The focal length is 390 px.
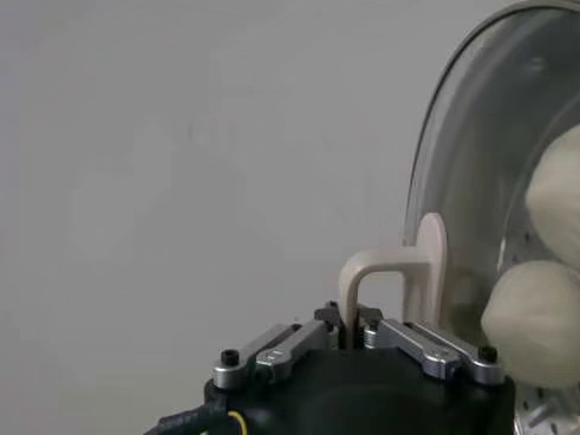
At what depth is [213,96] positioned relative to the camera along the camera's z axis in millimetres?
473

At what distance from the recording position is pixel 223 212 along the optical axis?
478 millimetres

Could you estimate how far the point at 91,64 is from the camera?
48.3cm

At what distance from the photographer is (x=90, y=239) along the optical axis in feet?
1.620

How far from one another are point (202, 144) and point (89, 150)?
137 millimetres

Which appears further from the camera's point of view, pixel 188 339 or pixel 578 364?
pixel 188 339

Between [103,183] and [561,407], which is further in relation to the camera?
[103,183]

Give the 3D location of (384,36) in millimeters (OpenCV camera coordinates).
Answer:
(115, -219, 461)

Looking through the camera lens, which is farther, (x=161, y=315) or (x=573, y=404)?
(x=161, y=315)

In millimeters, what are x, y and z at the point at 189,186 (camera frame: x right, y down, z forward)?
(-119, -37, 480)

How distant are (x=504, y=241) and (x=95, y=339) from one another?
476 mm

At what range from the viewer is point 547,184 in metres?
0.175

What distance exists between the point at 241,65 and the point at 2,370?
0.474 metres

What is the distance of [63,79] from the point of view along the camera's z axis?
0.487 m

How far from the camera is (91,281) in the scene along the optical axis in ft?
1.626

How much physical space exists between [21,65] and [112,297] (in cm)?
29.6

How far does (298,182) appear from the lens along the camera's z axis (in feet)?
1.551

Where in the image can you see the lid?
[499,142]
